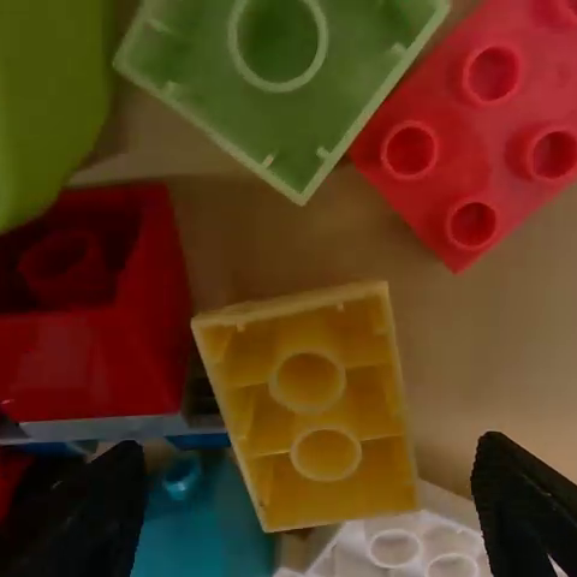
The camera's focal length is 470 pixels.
(1) How far laterally do the gripper fingers have to travel to be aligned with the teal brick at (x=203, y=518)?
Solution: left 0.9 inches
(2) For alignment with the studded red brick at (x=527, y=108), what lateral step should the arm take?
Solution: right 1.4 inches
(3) What's the depth to the studded red brick at (x=527, y=108)?
Solution: 3.0 inches
(4) Vertical misalignment, gripper frame, to the studded red brick at (x=527, y=108): how much and which way?
Solution: up 2.6 inches
